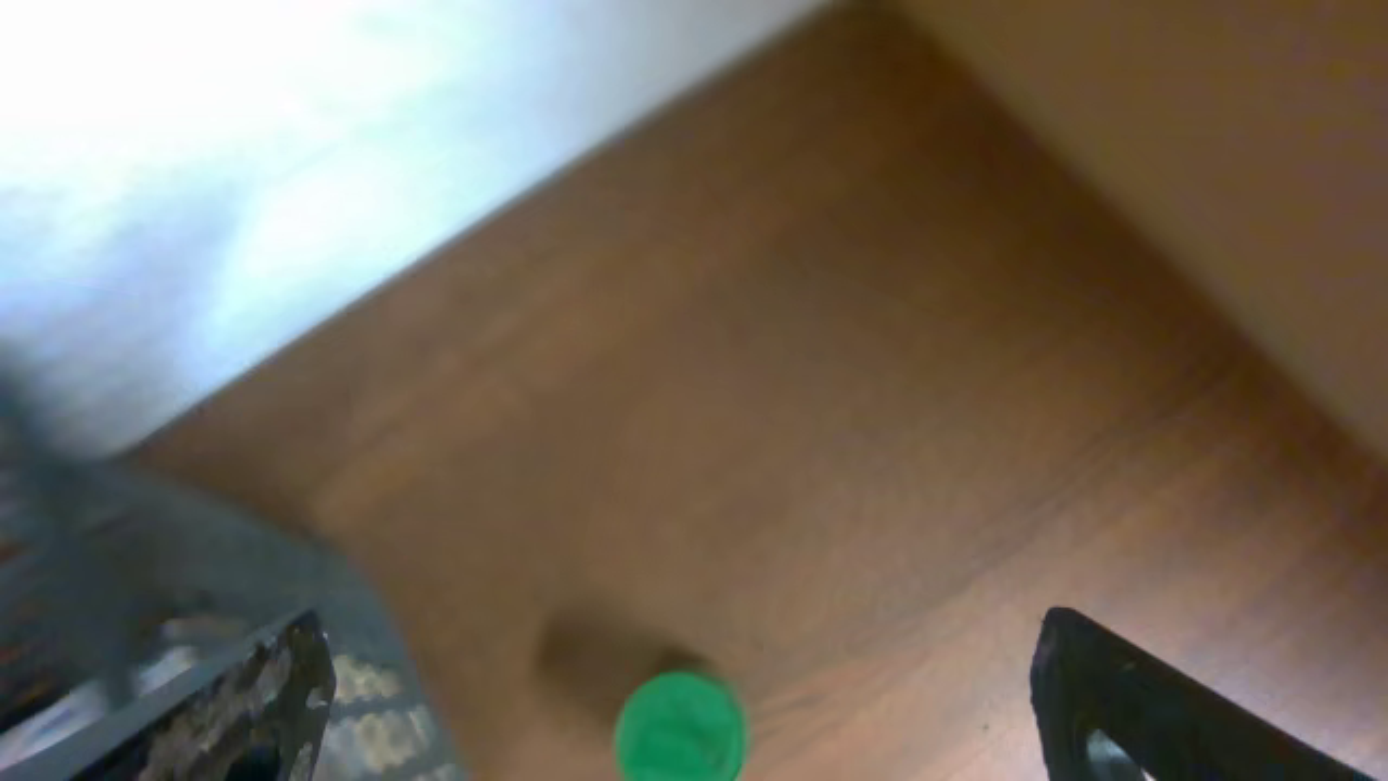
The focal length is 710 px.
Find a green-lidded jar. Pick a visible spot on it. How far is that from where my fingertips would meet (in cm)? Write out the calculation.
Where the fingertips would meet: pixel (686, 646), depth ≈ 9.5 cm
Green-lidded jar: pixel (682, 723), depth ≈ 34.2 cm
Ahead = object depth - fingertip depth = 34.2 - 9.5 = 24.7 cm
Right of the fingertips ≈ -0.3 cm
Down from the fingertips ≈ 12.9 cm
Straight-line distance = sqrt(ahead^2 + right^2 + down^2) = sqrt(24.7^2 + (-0.3)^2 + 12.9^2) = 27.9 cm
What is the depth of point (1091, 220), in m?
0.484
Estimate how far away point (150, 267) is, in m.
0.414
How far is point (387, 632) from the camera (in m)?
0.444
